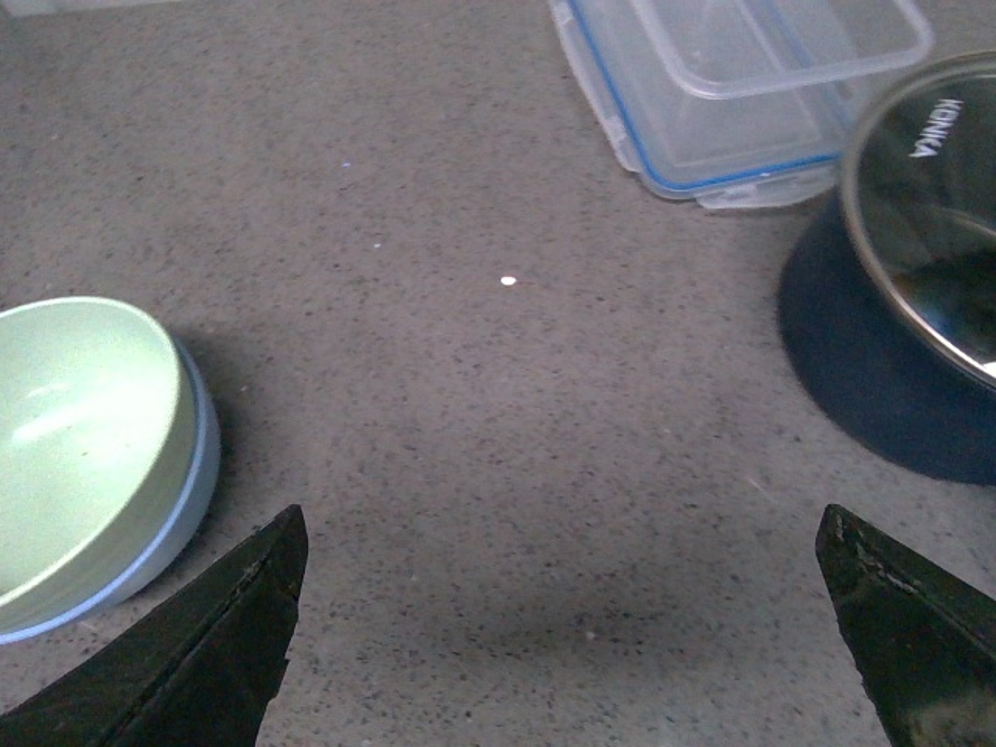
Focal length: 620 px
Side offset from my fingertips to the green bowl near (95, 388)?
left 188 mm
What's the range from the camera to the green bowl near (95, 388)?
about 273 mm
